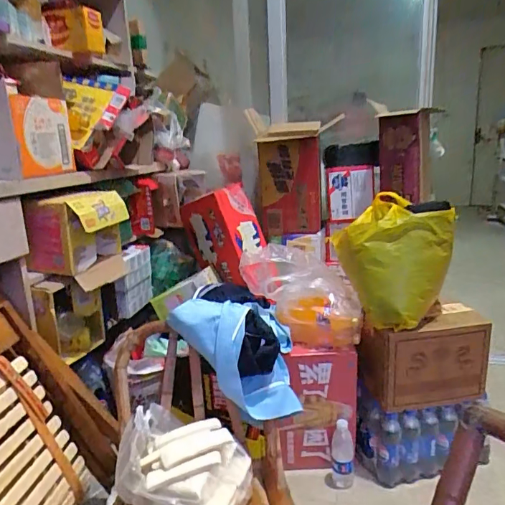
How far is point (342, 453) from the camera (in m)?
1.241
